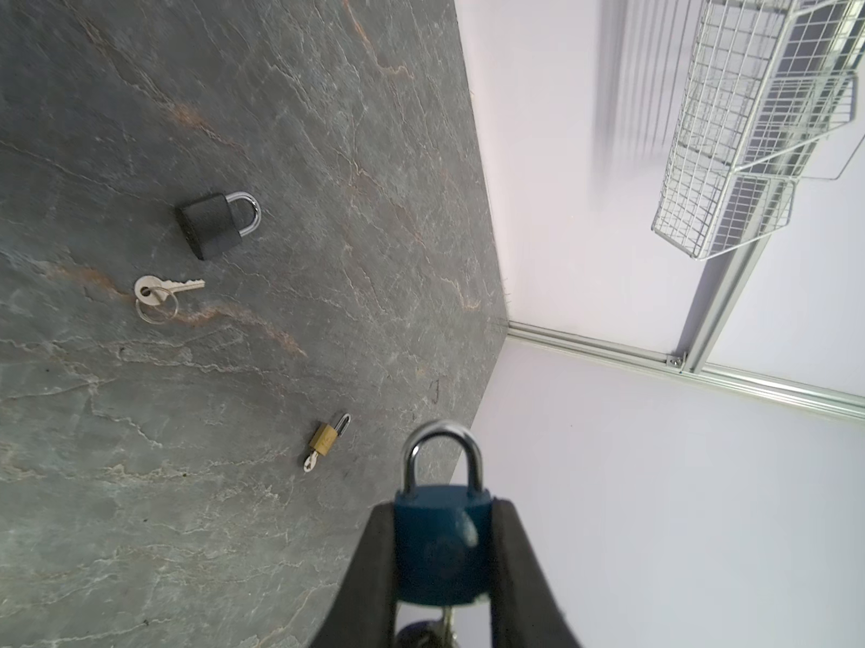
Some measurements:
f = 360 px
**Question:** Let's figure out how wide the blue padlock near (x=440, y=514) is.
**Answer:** 23 mm

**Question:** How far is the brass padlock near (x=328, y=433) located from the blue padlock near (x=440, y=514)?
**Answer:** 307 mm

